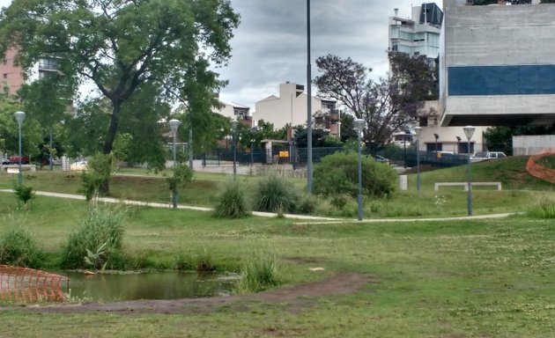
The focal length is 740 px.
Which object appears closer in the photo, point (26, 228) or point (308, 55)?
point (26, 228)

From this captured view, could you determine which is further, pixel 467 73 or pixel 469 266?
pixel 467 73

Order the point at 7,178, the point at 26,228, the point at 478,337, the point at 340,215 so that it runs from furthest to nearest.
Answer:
the point at 7,178 → the point at 340,215 → the point at 26,228 → the point at 478,337

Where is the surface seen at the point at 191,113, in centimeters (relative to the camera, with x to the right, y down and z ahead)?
(-480, -312, 4106)

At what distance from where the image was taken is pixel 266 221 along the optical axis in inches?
1069

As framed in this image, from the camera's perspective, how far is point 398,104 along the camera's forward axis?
251ft

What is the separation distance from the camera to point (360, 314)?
1124 centimetres

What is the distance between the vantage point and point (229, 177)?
30.4 meters

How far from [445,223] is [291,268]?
1034 cm

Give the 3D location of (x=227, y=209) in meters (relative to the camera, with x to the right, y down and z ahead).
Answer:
(-1.95, 1.61, 28.83)

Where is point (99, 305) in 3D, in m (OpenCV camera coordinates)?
(-3.05, 2.34, 12.57)

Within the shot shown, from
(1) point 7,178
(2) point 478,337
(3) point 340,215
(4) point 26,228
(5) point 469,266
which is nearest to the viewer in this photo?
(2) point 478,337

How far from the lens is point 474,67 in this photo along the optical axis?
52.9 m

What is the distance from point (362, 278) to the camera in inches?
607

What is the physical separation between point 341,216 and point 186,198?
1304cm

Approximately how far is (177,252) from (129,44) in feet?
63.2

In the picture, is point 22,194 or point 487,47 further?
point 487,47

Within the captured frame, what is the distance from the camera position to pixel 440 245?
20938 mm

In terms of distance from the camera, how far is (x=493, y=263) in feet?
56.3

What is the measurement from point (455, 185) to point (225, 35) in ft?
59.3

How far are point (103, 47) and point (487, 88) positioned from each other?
2829cm

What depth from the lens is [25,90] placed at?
39719 millimetres

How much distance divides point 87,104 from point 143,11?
25.0 feet
